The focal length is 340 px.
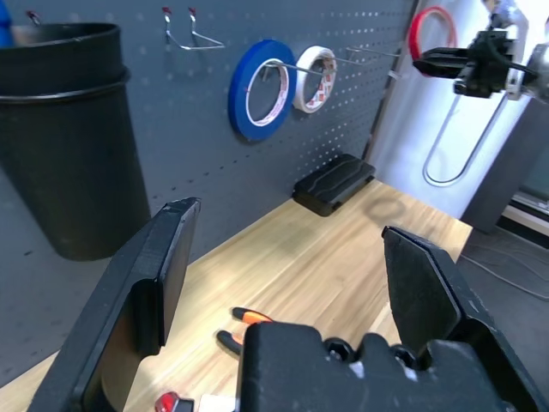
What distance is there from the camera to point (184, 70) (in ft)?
1.02

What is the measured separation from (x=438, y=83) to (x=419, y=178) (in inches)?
11.33

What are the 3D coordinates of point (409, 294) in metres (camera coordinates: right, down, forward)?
(0.042, 0.027, 0.104)

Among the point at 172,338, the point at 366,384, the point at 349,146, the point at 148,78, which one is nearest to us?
the point at 366,384

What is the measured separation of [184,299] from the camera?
438mm

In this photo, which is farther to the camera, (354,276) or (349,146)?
(349,146)

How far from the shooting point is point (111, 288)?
75mm

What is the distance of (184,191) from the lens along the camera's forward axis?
0.38 m

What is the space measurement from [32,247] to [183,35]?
216mm

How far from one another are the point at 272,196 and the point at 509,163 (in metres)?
1.43

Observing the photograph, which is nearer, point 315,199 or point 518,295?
point 315,199

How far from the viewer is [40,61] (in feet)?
0.43

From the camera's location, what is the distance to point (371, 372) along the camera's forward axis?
0.06m

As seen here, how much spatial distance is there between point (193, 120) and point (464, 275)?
59.70 inches

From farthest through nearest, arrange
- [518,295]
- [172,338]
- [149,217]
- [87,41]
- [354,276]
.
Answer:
[518,295] > [354,276] > [172,338] > [149,217] > [87,41]

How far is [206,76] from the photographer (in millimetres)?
334

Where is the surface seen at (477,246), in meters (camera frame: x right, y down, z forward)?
(1.007, 0.191, 1.651)

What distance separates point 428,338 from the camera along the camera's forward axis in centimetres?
9.2

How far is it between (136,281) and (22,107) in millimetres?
107

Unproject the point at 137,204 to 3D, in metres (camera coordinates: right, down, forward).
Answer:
(-0.079, -0.002, 0.199)

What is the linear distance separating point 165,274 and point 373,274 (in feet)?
1.55

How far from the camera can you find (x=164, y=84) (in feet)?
0.98

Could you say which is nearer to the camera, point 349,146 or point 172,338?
point 172,338
